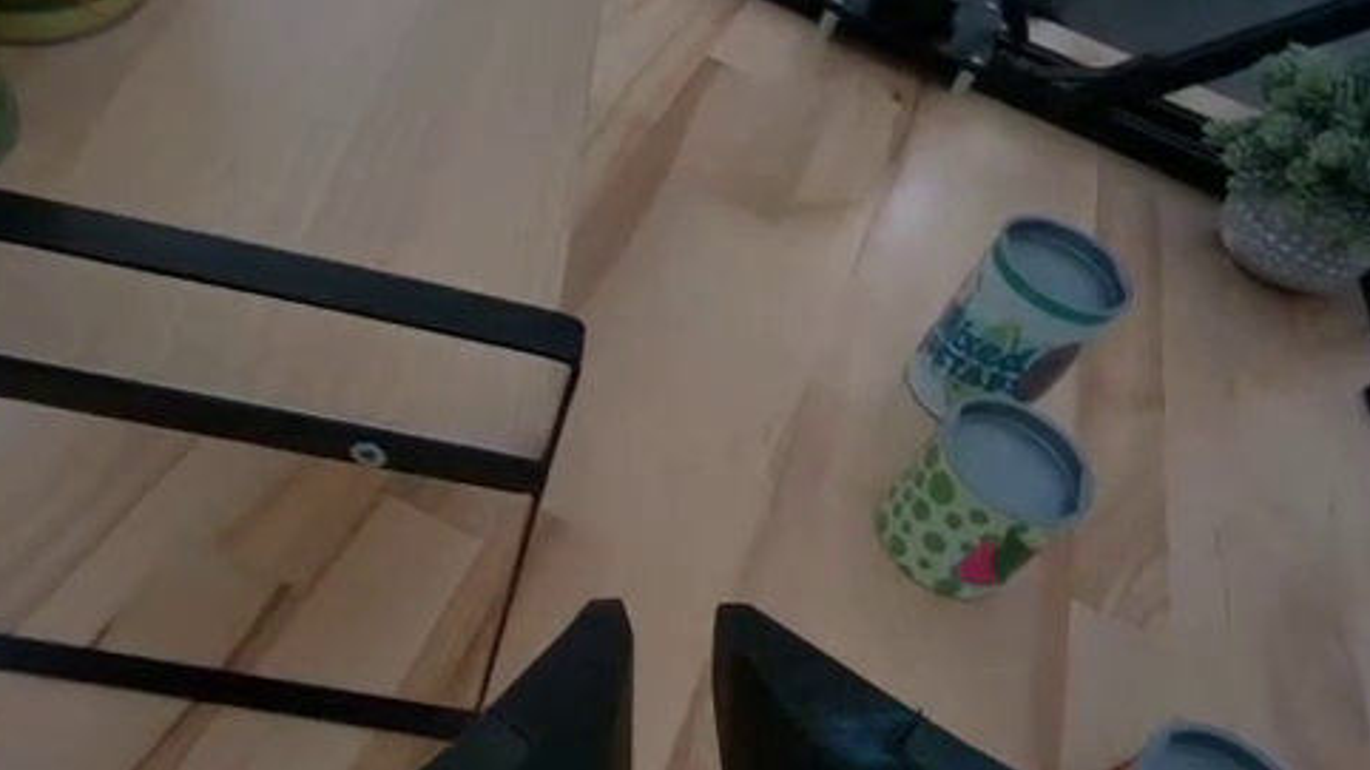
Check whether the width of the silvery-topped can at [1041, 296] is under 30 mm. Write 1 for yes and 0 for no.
0
